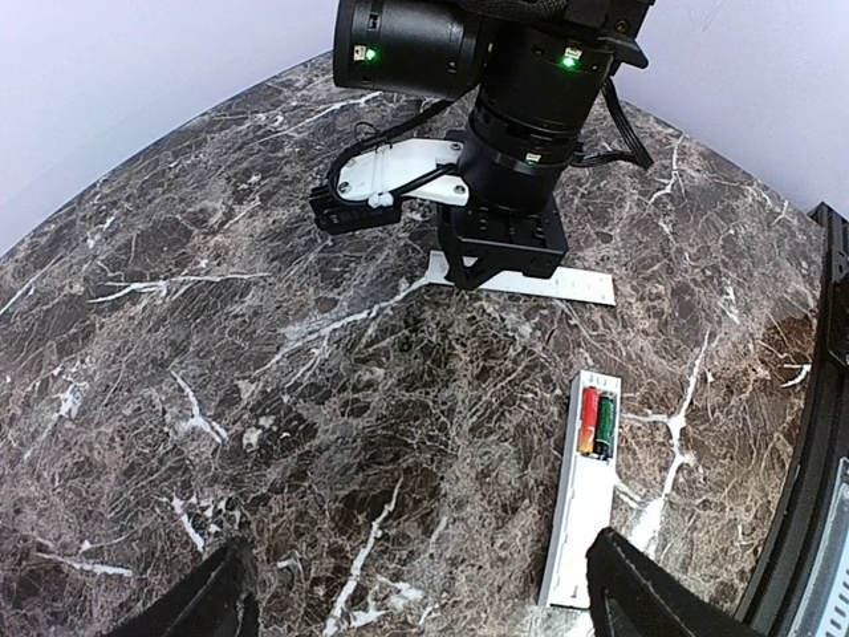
If an object at the centre and the white strip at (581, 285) were listed from right to left, would the white strip be listed after or before the centre object?
Answer: before
Suppose the red battery at (590, 394) and a cup placed at the exact middle of the image trade positions. Which way does the cup travel, left or right?
Answer: right
Which of the white strip or the red battery at (590, 394) survives longer if the picture is cropped upward from its bottom?
Answer: the white strip
